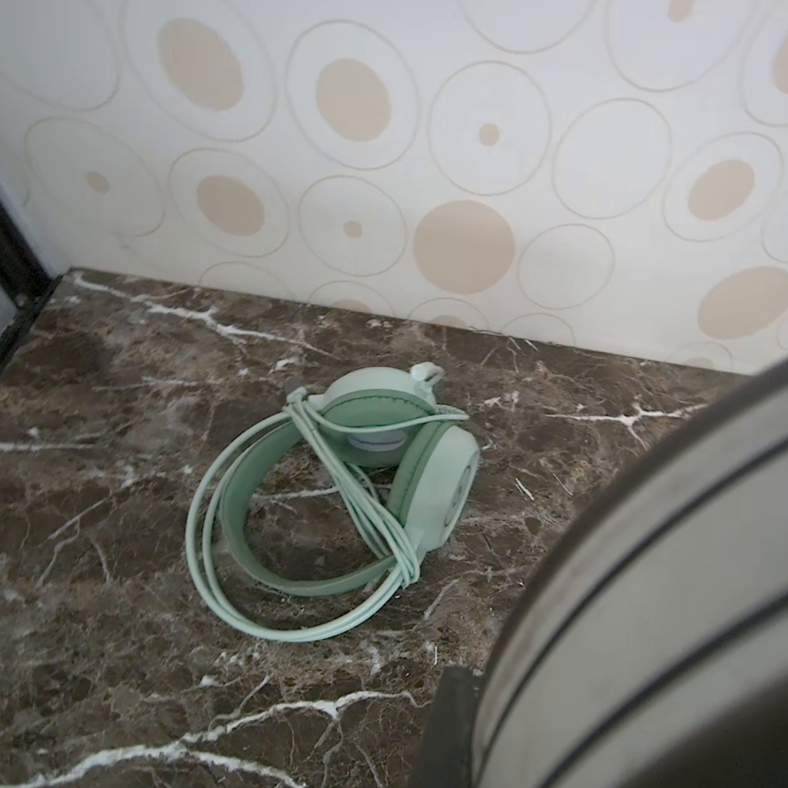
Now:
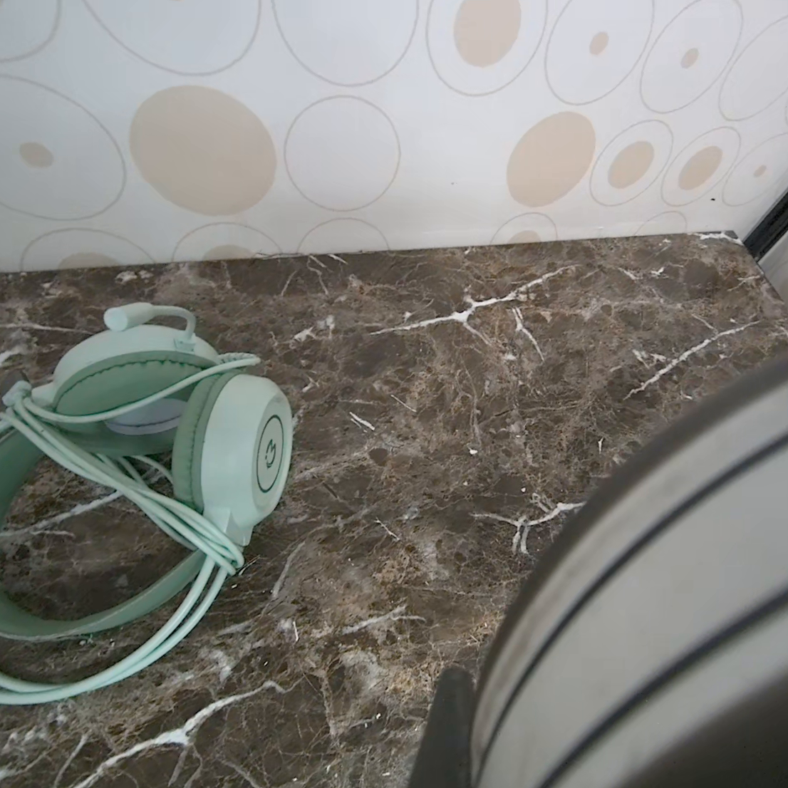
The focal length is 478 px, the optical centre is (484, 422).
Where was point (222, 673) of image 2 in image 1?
[373, 668]
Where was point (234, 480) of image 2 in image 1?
[433, 510]
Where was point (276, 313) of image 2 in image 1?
[475, 379]
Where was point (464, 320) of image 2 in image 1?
[629, 425]
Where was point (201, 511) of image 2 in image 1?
[403, 527]
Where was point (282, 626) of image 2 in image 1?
[426, 647]
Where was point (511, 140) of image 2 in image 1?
[712, 280]
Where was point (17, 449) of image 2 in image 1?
[287, 436]
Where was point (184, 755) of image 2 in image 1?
[331, 727]
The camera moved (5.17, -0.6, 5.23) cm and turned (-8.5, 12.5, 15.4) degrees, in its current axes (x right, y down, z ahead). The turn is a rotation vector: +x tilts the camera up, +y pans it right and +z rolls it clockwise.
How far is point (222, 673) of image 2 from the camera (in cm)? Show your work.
Match in image 1: (373, 668)
Lens distortion: small, but non-square pixels can throw off triangulation
Depth by eye ≈ 31.8 cm
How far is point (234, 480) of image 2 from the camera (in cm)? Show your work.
Match in image 1: (433, 510)
Lens distortion: small
Corrected for the turn = (433, 510) rotated by (8.5, -12.5, -15.4) degrees = (343, 466)
Disparity in x = 343 - 234 = 109 px
Pixels from centre = 343 - 484 = -141 px
Depth = (focal length × move right - pixels from centre × move ahead) / disparity = (478 × 5.17 - (-141) × 5.23) / 109 = (2471.26 - (-737.43)) / 109 = 3208.69 / 109 = 29.4 cm
